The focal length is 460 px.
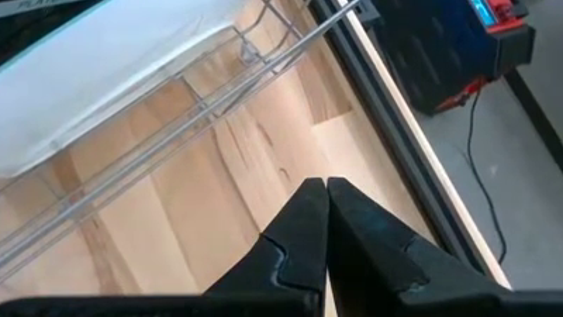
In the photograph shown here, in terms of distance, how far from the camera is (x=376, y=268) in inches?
2.64

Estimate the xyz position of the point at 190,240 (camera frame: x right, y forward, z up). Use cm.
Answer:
(-6.3, 32.9, -5.6)

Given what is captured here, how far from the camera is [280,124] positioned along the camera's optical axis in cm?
37.1

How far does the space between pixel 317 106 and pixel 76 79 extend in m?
0.247

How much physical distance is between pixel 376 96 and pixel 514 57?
0.899 m

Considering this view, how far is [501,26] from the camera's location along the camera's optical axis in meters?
1.073

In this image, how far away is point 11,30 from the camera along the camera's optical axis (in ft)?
0.753

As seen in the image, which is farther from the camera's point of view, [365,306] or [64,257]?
[64,257]

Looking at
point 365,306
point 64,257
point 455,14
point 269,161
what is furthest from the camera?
point 455,14

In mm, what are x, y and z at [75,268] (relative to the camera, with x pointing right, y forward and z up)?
(-133, 306, -70)

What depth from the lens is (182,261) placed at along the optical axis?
0.324 meters

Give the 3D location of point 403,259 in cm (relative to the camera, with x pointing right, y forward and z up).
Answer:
(1.8, 6.8, -1.5)

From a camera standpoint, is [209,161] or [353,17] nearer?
[209,161]

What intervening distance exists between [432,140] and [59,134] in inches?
53.03

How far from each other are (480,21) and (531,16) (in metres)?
0.787

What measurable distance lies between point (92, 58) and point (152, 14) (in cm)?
2.6

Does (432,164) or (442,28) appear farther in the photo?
(442,28)

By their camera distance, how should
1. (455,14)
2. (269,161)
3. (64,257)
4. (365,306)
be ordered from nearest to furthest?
(365,306), (64,257), (269,161), (455,14)

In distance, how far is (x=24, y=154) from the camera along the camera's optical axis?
0.175m

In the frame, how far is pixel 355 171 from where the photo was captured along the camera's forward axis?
0.375 m

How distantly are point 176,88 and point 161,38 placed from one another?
0.191 metres

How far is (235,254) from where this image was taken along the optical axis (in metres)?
0.334

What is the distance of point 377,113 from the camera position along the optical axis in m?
0.383
